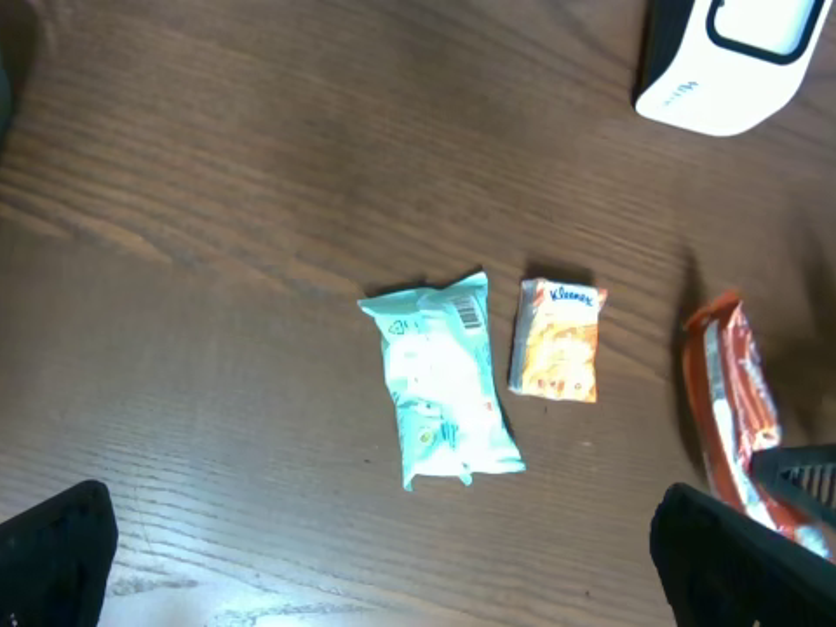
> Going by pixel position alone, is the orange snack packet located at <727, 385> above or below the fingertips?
above
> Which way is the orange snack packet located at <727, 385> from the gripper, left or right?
right
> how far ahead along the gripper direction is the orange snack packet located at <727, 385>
approximately 21.7 centimeters
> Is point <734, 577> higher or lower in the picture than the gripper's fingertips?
lower
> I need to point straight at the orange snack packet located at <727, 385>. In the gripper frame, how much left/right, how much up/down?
21.1 centimeters right, 11.6 centimeters down
